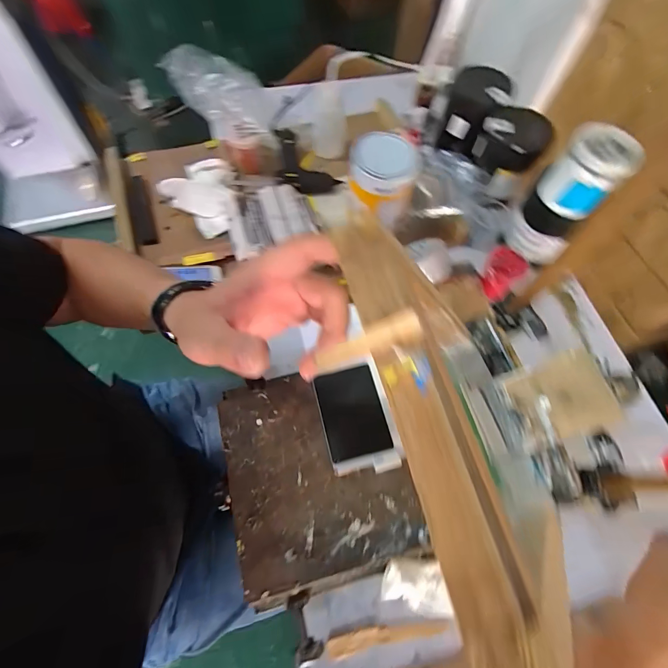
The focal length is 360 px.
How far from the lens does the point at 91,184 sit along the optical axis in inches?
56.15

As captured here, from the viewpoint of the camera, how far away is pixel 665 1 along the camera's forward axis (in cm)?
81.2

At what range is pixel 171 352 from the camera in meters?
1.347

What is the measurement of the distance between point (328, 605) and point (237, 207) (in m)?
0.595

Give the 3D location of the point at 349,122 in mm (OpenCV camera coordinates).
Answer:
(36, -485, 817)

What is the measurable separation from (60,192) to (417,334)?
5.805 ft

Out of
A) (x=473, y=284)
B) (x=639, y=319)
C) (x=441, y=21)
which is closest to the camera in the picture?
(x=473, y=284)

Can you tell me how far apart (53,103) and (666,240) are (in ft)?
6.884

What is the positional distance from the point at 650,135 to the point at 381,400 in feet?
3.744

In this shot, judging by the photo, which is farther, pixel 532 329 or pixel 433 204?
pixel 433 204

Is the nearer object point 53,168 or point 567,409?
point 567,409

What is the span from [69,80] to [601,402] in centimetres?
191.7

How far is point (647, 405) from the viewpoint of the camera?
47.0 centimetres

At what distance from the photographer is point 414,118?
29.64 inches

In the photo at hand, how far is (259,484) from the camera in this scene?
1.455ft

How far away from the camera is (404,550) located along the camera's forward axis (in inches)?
16.12

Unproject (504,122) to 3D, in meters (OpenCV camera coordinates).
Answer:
(0.298, -0.371, 0.625)

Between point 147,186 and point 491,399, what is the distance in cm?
67.3

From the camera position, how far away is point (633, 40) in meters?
0.903

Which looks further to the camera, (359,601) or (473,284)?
(473,284)

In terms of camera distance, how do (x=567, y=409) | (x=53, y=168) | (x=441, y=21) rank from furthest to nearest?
(x=53, y=168), (x=441, y=21), (x=567, y=409)

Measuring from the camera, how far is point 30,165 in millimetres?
1345

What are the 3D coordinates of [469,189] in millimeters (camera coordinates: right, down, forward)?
(261, -278, 690)
